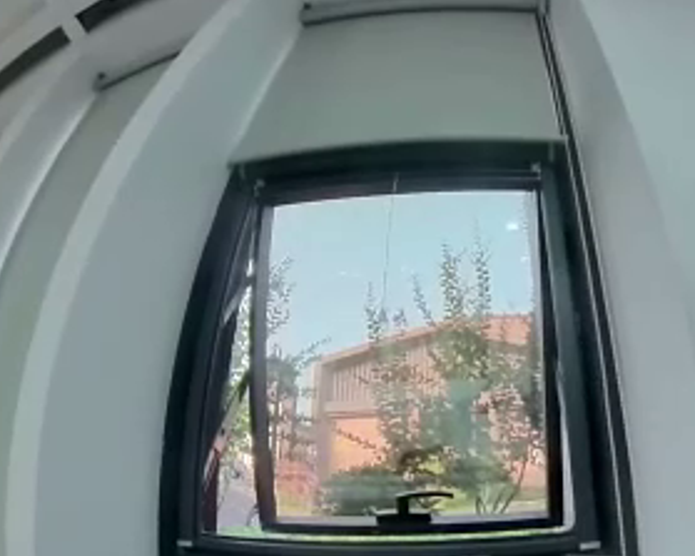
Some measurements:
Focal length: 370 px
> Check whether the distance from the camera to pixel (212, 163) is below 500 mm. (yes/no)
no
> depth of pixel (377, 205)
95 cm
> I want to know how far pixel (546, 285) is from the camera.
72 cm
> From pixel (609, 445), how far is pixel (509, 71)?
90 cm
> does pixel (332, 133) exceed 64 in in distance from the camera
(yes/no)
no
